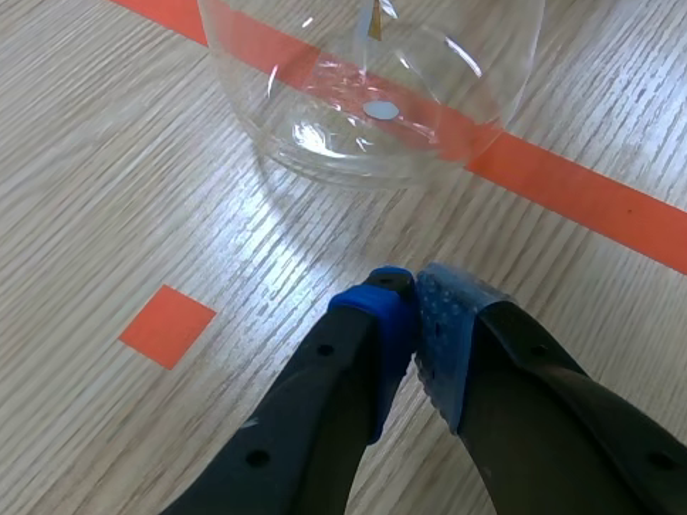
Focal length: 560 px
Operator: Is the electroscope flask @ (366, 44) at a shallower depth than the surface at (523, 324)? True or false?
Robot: false
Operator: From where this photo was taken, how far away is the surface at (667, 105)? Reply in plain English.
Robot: Along the camera's viewing axis, the surface at (667, 105) is 0.177 meters out.
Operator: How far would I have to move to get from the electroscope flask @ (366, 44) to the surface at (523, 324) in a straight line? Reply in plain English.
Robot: The distance from the electroscope flask @ (366, 44) to the surface at (523, 324) is 0.145 meters.
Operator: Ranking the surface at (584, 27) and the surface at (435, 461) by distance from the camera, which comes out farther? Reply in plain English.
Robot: Seen from the camera, of the surface at (584, 27) and the surface at (435, 461) the further one is the surface at (584, 27).
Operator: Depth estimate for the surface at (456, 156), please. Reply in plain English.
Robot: The surface at (456, 156) appears at a camera distance of 0.176 meters.
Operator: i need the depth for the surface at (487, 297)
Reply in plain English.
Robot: From the viewpoint of this photo, the surface at (487, 297) is 0.105 meters away.
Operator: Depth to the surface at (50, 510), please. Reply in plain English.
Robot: As far as I can tell, the surface at (50, 510) is 0.139 meters from the camera.
